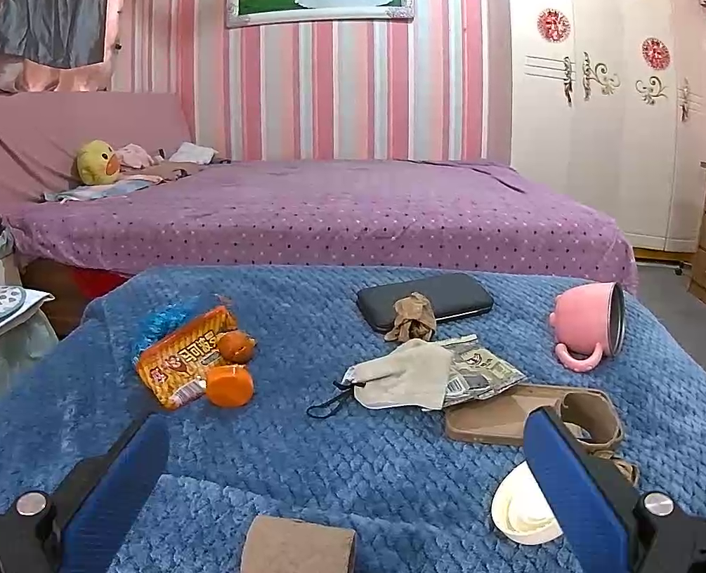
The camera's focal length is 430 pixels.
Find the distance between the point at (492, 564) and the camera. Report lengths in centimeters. 19.8 centimeters
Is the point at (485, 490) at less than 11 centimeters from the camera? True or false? false
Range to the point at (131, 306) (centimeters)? 49.4 centimeters
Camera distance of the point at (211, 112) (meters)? 2.965 meters
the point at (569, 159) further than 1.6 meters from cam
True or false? true
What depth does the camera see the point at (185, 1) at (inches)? 103.6 inches
